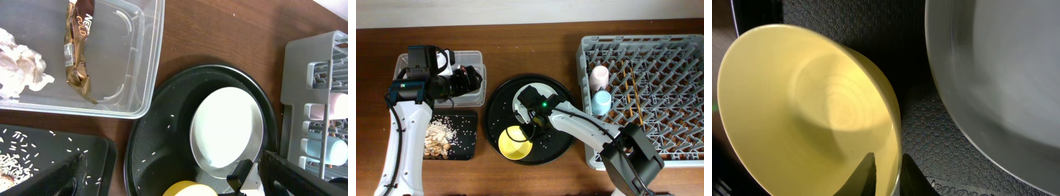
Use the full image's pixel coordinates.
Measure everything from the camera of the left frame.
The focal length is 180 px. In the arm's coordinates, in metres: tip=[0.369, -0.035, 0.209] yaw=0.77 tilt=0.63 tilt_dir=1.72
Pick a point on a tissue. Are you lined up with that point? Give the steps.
Tissue: at (19, 63)
Going straight down, the gripper lands at: (122, 122)
Gap right in the image ≈ -0.126 m
Gap up in the image ≈ 0.077 m
Image right, in the arm's axes = (cos(yaw), sin(yaw)) = (cos(0.77), sin(0.77)) = (0.718, 0.696)
Image up, in the arm's axes = (-sin(yaw), cos(yaw)) = (-0.696, 0.718)
Move = gap right · image right + gap up · image up = -0.126 · (0.718, 0.696) + 0.077 · (-0.696, 0.718) = (-0.144, -0.032) m
New position = tip + move = (0.369, -0.035) + (-0.144, -0.032) = (0.225, -0.067) m
Length of the move = √((-0.144)² + (-0.032)²) = 0.148 m
Lined up (within 0.02 m)? 0.148 ≥ 0.02, so no
